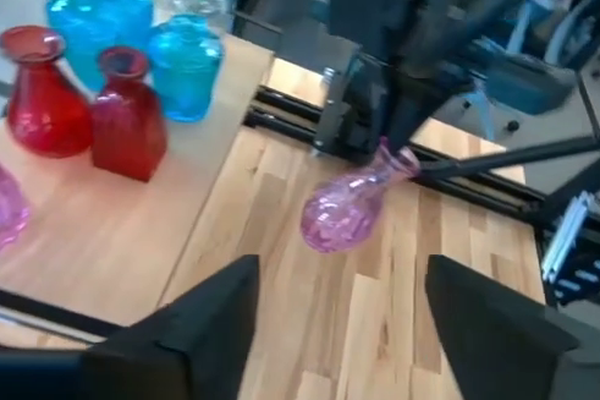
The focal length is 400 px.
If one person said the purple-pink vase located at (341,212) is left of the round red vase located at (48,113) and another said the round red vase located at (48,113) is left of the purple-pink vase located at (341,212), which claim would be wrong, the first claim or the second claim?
the first claim
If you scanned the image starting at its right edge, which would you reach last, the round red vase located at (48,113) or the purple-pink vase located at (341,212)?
the round red vase
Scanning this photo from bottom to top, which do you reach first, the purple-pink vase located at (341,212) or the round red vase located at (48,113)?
the purple-pink vase
